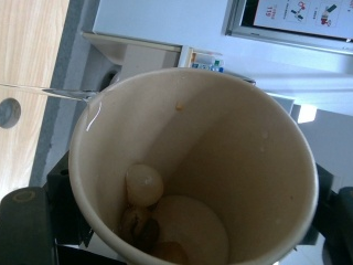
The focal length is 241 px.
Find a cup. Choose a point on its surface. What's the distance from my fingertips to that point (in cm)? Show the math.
Where the fingertips would meet: pixel (176, 146), depth ≈ 11.2 cm
Cup: pixel (194, 165), depth ≈ 12.8 cm
Ahead = object depth - fingertip depth = 12.8 - 11.2 = 1.6 cm
Right of the fingertips ≈ 1.1 cm
Down from the fingertips ≈ 1.2 cm
Total distance = √(ahead² + right² + down²) = √(1.6² + 1.1² + 1.2²) = 2.3 cm
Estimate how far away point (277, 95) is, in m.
1.983
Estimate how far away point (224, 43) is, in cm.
140.8
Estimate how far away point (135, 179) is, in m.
0.112
